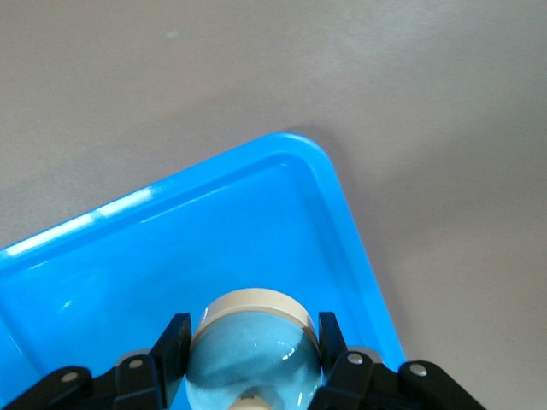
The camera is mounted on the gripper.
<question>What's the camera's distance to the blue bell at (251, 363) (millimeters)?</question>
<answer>122 mm</answer>
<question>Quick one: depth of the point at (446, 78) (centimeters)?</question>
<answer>24.4 cm</answer>
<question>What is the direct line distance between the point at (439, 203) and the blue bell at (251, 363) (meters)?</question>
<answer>0.210 m</answer>
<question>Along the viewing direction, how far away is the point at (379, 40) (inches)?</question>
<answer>9.4 in</answer>
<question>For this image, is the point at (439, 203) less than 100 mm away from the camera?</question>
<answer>no</answer>
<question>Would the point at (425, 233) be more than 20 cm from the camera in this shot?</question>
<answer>yes</answer>
